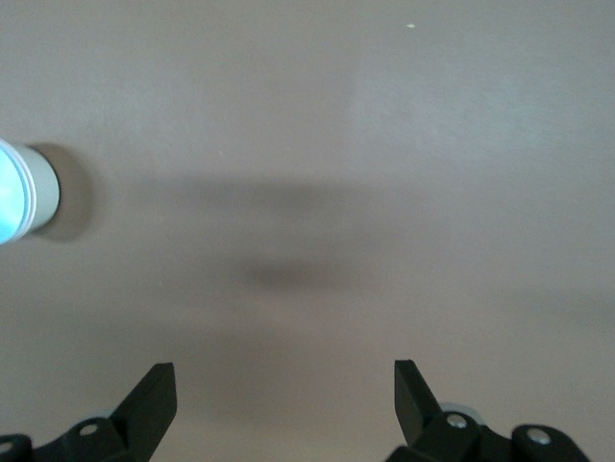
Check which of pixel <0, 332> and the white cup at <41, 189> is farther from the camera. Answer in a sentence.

I think pixel <0, 332>.

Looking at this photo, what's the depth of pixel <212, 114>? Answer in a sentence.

It's roughly 15.2 inches from the lens.

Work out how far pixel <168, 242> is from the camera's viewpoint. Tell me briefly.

Roughly 16.7 inches from the viewpoint.

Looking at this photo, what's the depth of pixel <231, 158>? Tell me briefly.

Close to 15.4 inches.

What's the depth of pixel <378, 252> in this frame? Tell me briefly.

Looks like 15.0 inches.

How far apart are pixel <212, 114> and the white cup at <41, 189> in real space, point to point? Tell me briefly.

~8.4 inches

